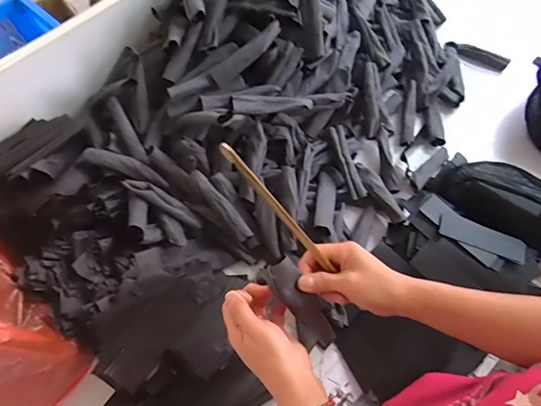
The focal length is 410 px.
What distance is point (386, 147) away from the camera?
33.86 inches

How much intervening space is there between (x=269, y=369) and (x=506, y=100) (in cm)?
99.8

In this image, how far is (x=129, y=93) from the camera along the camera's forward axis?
0.746 metres

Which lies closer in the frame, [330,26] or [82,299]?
[82,299]

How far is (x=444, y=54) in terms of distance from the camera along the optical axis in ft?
3.121

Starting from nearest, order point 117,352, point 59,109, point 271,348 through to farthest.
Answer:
point 271,348
point 117,352
point 59,109

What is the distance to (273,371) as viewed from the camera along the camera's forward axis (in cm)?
41.7

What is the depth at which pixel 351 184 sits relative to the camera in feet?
2.636

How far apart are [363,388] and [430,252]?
0.845 ft

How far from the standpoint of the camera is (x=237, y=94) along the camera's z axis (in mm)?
733

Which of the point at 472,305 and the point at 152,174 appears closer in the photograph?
the point at 472,305

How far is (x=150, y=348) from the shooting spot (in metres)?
0.623

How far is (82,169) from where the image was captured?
0.761m

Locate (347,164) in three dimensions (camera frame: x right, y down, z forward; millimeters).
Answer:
(154, -75, 806)

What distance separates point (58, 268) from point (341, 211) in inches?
20.22

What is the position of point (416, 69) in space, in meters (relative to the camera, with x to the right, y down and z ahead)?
(0.336, -0.307, 0.933)

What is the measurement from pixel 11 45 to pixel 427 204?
1531 mm

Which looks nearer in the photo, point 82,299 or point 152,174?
point 82,299

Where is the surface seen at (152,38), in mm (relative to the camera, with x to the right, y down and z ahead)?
(-240, -335, 838)

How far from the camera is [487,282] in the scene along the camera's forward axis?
0.689 m

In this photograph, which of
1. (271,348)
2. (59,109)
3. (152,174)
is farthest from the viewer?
(59,109)

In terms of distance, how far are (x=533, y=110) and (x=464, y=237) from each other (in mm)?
369

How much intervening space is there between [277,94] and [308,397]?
1.772 feet
